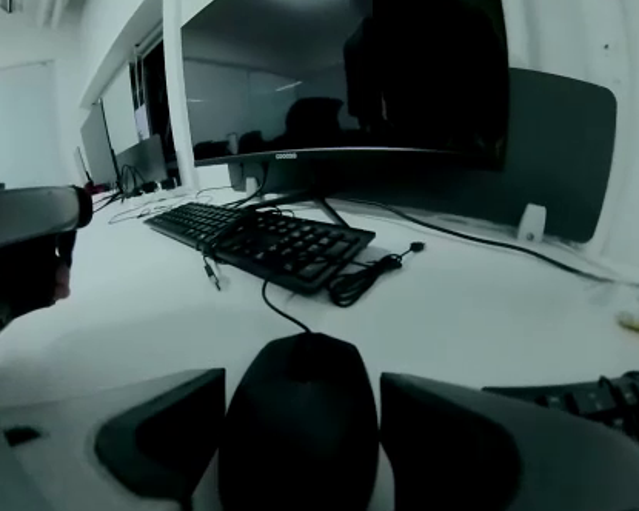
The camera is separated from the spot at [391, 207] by 42.7 cm.
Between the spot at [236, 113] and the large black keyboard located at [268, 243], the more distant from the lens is the spot at [236, 113].
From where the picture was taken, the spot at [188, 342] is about 15.3 cm away.
